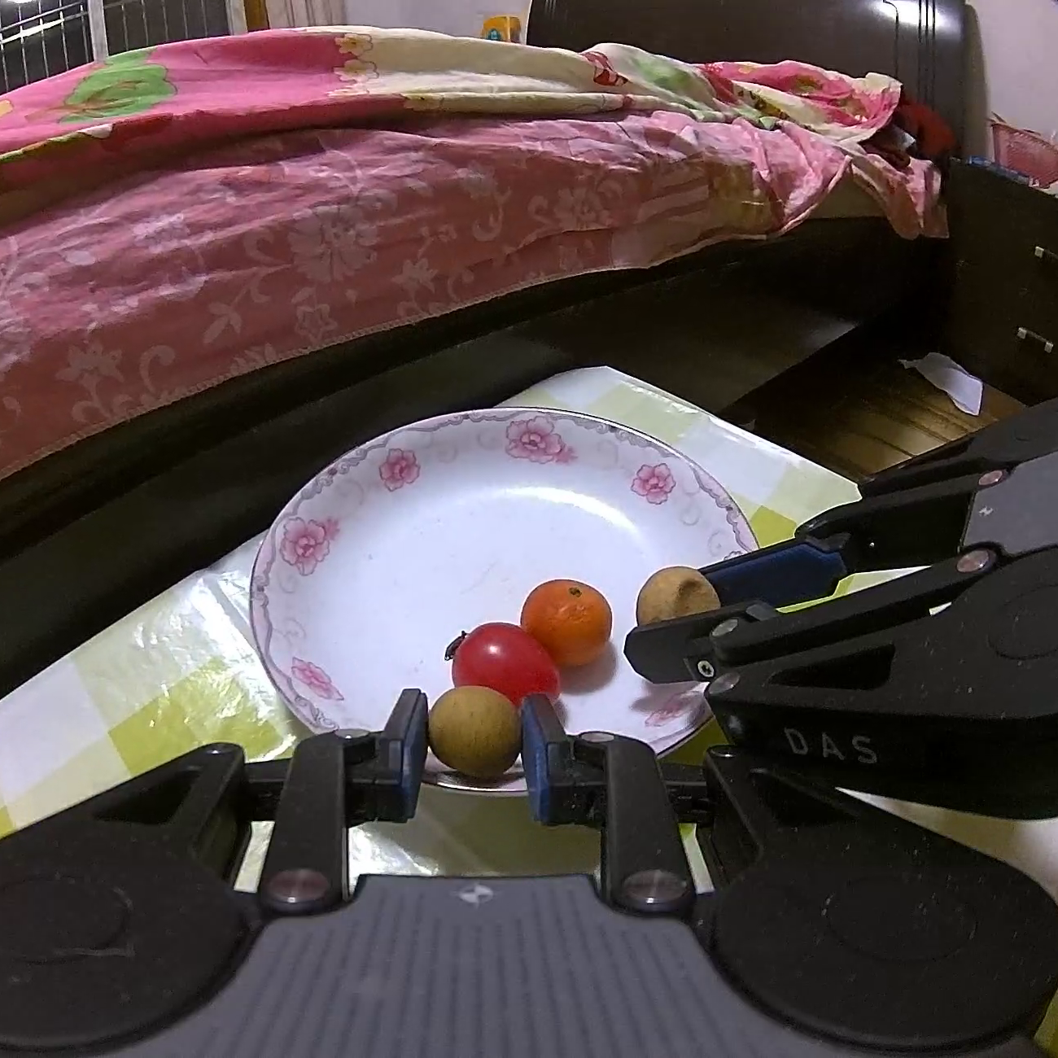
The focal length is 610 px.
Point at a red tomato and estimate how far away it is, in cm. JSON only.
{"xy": [500, 655], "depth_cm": 18.3}
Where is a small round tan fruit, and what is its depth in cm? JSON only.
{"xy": [472, 721], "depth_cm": 14.6}
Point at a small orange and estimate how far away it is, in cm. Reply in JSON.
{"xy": [567, 615], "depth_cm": 19.6}
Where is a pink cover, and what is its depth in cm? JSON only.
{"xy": [224, 225], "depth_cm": 21.7}
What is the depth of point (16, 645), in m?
0.212
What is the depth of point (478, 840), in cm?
17.2
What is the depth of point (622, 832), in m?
0.074
